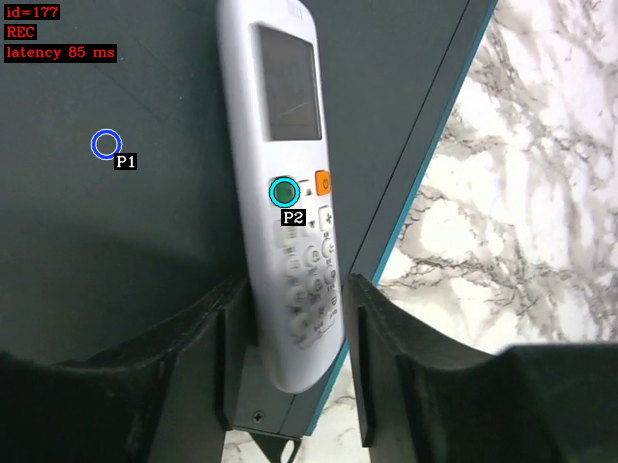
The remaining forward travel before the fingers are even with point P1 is 2.2 cm.
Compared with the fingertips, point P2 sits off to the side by 0.3 cm to the left.
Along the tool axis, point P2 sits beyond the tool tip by 1.6 cm.
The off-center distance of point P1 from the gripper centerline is 6.2 cm to the left.
